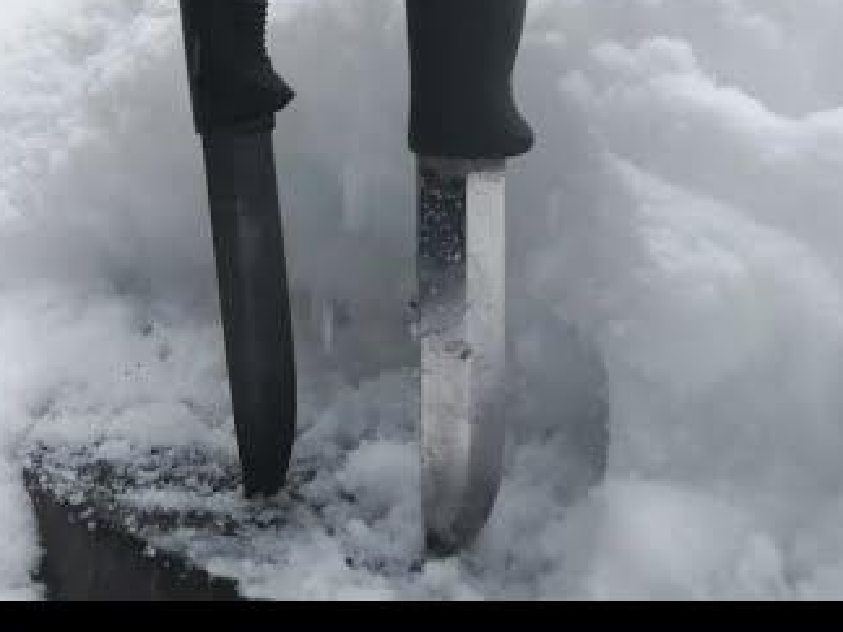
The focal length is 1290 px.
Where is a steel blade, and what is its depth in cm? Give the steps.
Pixel: (461, 344)
Edge pixels: (456, 547), (461, 162)
Size in the image = √((461 − 456)² + (547 − 162)²) = 385 px
Physical size ≈ 12.9 cm
Depth = focal length × physical size / size in the image = 1290 × 12.9 / 385 = 43.2 cm
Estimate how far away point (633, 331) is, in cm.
42.7
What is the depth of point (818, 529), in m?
0.397
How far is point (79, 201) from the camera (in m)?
0.624
